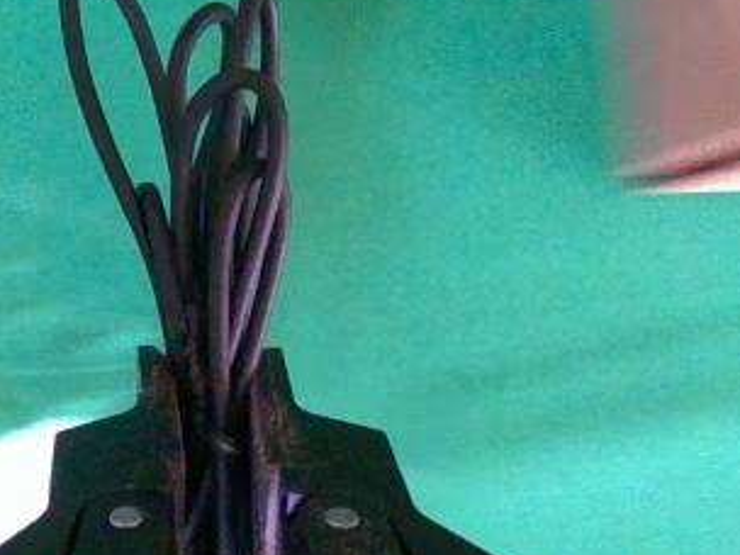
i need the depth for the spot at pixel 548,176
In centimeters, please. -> about 25.6 centimeters
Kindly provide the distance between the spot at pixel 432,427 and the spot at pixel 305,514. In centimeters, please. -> about 12.4 centimeters
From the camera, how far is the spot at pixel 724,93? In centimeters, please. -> about 23.1 centimeters
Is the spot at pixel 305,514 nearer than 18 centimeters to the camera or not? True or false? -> true
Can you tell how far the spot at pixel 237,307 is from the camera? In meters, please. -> about 0.147 meters
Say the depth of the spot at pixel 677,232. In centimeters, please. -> about 26.9 centimeters
